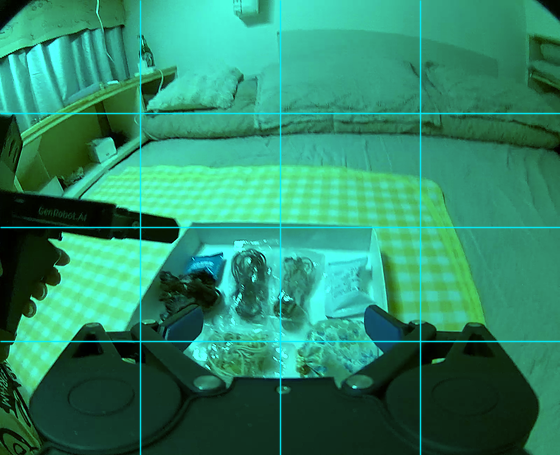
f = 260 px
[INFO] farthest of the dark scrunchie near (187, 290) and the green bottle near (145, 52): the green bottle
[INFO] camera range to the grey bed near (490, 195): 512 millimeters
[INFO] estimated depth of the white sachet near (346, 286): 351 millimeters
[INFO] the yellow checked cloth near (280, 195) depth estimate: 583 millimeters
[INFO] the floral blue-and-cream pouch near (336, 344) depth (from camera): 262 millimeters
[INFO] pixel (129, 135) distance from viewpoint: 1014 millimeters
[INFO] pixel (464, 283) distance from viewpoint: 347 millimeters
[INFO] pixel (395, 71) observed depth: 850 millimeters
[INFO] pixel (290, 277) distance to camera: 381 millimeters
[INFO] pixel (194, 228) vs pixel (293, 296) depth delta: 107 millimeters
